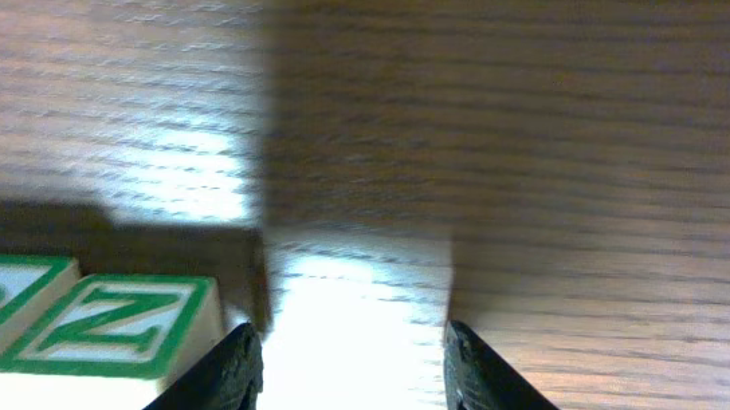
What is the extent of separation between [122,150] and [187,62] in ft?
0.07

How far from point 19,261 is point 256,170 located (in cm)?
5.4

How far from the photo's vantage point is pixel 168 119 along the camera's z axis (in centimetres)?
8.0

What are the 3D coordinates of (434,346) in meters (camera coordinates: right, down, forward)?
(0.016, 0.033, 0.102)

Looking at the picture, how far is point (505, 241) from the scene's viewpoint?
0.09 meters

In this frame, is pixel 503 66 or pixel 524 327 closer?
pixel 503 66

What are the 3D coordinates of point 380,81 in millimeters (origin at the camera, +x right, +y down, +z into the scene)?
(3, -22, 78)

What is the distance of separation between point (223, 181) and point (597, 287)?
8.2 cm

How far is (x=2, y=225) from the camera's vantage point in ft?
0.28

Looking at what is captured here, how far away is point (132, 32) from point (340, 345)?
0.251 ft

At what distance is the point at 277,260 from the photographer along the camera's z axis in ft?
0.30

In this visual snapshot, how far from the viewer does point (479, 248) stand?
92mm

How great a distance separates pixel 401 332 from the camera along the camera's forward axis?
0.327 feet

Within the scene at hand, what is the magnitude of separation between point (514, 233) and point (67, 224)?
92mm

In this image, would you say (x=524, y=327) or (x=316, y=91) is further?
(x=524, y=327)

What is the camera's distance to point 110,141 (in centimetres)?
8.0

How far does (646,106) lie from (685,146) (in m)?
0.01

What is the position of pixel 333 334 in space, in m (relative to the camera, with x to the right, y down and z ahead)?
(-0.007, 0.030, 0.099)

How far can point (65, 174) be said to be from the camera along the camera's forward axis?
83 mm

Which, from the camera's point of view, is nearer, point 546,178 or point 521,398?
point 521,398

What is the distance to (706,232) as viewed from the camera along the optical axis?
0.302 feet
